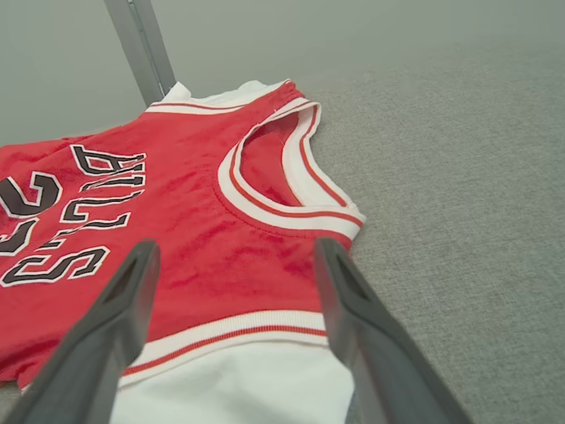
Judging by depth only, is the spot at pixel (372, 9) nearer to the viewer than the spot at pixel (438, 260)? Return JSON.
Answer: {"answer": false}
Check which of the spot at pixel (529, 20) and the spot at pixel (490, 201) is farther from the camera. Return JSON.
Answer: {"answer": "spot at pixel (529, 20)"}
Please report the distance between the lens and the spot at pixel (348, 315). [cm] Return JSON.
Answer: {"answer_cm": 8.3}
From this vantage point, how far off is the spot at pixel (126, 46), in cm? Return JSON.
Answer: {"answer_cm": 67.6}
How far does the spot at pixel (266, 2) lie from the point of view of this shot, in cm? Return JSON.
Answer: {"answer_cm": 67.6}
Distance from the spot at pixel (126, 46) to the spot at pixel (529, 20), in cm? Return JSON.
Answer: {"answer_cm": 72.0}
